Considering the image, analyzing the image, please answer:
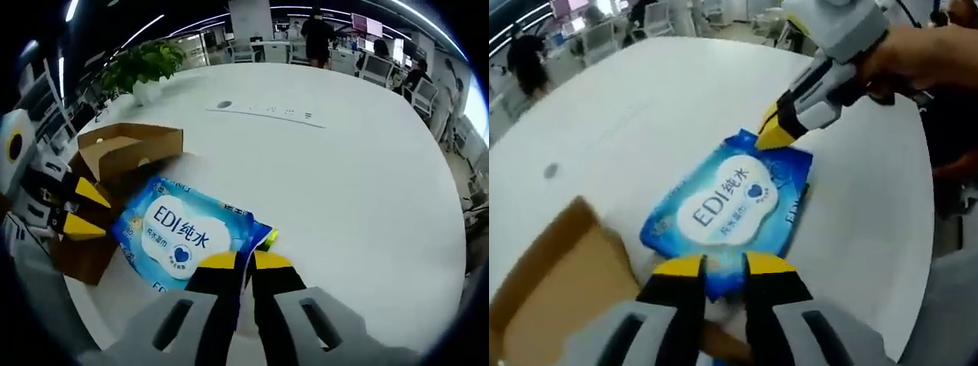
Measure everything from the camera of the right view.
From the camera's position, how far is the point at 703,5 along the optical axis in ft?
9.752

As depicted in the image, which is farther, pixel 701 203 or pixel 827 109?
pixel 701 203

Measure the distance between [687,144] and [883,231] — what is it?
0.978 ft

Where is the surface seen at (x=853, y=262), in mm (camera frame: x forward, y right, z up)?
(184, 132, -90)

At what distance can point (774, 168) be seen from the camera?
0.217 metres

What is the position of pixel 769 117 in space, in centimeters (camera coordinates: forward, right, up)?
(21.3, 4.0, 7.2)

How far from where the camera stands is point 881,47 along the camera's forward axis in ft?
0.321

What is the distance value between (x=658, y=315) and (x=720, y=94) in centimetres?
38.7

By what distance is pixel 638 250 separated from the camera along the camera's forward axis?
7.82 inches

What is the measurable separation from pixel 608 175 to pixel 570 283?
16.7cm

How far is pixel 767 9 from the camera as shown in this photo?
5.065 feet

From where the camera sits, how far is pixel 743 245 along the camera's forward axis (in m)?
0.171

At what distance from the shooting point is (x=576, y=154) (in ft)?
0.949

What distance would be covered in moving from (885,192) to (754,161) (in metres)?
0.197

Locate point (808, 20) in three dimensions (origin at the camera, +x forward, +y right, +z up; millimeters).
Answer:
(106, 58, 118)

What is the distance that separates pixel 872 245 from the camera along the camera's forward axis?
0.192 m

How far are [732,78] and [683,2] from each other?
2.682 m

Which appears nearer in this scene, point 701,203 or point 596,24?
point 701,203

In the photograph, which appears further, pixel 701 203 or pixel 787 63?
pixel 787 63

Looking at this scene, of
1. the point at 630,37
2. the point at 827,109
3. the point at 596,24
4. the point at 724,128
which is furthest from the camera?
the point at 630,37

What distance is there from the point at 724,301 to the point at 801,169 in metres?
0.158

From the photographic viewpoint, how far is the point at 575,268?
163 millimetres

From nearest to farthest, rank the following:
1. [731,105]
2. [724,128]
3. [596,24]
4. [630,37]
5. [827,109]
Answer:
1. [827,109]
2. [724,128]
3. [731,105]
4. [596,24]
5. [630,37]
